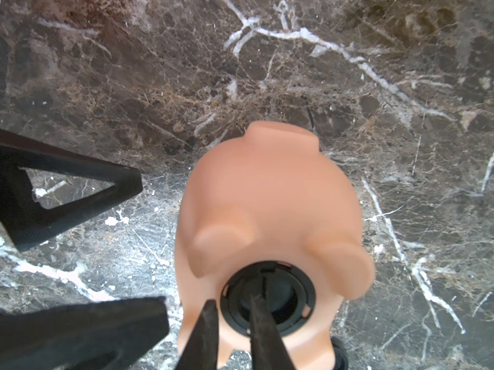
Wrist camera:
**Figure out the distance from the fingertips to the peach-pink piggy bank near <268, 206>. Measure in cm. Digits only.**
4.4

